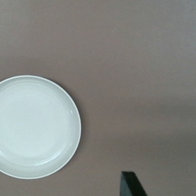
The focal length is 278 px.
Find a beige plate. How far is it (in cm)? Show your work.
Position in the image: (28, 127)
Opposite edges: (28, 75), (28, 179)
Span in the image = 179 - 75 = 104 px
True span ≈ 20.0 cm
Depth = focal length · true span / span in the image = 278 · 20.0 / 104 = 53.5 cm
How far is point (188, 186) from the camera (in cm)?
53.9
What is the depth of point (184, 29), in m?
0.509
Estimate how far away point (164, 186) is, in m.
0.541
